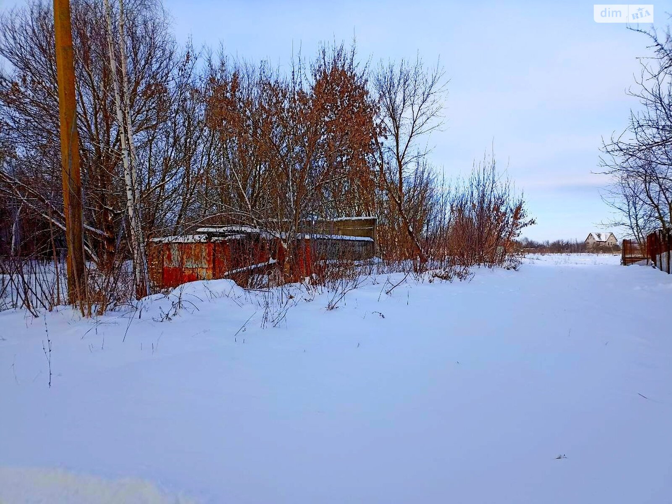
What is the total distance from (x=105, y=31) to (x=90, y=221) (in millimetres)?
5519

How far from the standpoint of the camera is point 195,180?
9.68m

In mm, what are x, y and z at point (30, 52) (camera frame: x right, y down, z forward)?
(-7559, -4941, 9438)

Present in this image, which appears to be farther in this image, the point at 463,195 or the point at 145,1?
the point at 463,195

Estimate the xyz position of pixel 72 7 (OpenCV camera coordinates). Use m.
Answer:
(-6.48, -6.02, 9.40)

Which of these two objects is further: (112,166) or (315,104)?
(112,166)

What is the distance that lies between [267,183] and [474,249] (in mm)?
5511

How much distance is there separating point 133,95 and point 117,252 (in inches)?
288

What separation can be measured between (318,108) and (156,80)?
6016 millimetres

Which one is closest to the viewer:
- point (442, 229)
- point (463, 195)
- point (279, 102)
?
point (279, 102)

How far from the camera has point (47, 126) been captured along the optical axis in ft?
29.7

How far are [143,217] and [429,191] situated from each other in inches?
284

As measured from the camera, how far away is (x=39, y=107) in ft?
29.3

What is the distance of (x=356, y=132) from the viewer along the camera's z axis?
7094mm

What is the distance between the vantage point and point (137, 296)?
12.5ft

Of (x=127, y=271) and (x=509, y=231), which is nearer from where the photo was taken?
(x=127, y=271)

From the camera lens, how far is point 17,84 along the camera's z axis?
29.0 ft

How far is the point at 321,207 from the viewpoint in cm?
604

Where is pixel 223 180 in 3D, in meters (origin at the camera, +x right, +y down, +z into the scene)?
(-2.38, -1.51, 8.09)

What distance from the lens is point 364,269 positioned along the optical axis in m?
6.87

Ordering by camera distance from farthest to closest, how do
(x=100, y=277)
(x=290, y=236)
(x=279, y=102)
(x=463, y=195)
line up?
(x=463, y=195) → (x=279, y=102) → (x=290, y=236) → (x=100, y=277)

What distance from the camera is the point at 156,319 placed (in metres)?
3.14

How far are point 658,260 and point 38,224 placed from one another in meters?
17.8
